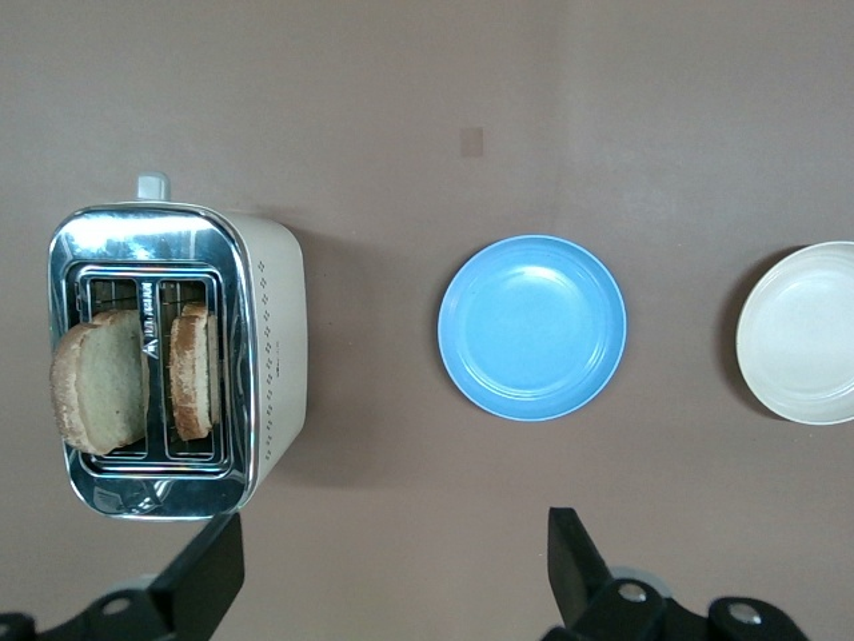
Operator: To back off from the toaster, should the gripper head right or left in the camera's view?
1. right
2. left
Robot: 1
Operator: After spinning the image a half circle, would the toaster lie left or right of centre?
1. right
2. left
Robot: 1
